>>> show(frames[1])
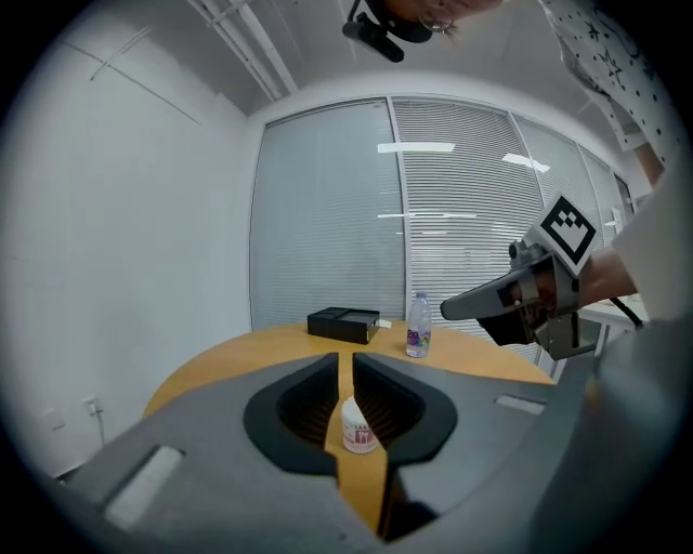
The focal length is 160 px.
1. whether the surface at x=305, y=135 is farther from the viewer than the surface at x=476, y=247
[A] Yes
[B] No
[A]
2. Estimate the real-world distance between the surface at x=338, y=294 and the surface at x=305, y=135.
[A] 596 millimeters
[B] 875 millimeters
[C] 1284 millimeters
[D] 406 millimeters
[C]
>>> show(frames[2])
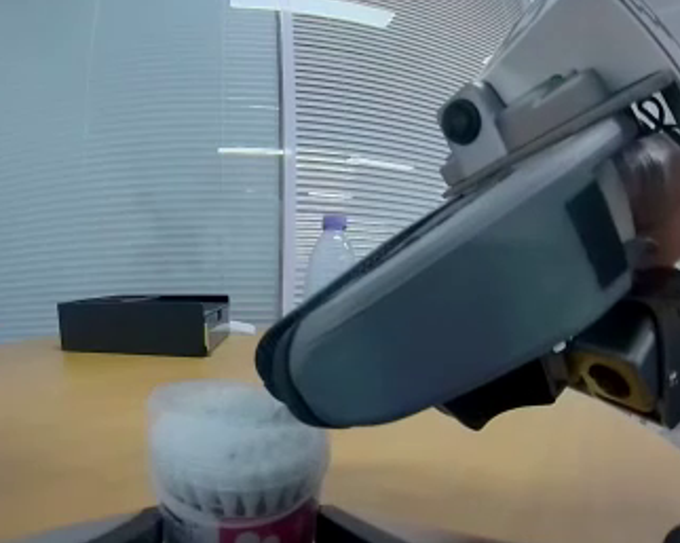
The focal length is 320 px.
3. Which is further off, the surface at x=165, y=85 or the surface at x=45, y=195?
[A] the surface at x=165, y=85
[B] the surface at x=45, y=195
[A]
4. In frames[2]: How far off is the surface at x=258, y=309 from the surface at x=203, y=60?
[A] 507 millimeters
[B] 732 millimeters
[B]
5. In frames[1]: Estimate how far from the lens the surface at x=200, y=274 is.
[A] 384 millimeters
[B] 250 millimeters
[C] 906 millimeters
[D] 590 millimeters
[C]
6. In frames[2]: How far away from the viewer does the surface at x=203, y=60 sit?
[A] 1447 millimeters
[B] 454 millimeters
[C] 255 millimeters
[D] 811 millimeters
[D]
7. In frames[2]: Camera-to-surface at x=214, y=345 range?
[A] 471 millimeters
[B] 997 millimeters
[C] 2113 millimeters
[A]
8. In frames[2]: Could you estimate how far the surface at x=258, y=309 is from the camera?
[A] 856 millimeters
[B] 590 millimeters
[A]
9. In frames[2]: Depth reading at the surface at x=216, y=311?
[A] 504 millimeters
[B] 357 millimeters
[A]
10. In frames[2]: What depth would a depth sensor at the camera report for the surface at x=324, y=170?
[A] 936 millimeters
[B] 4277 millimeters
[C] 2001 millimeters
[A]
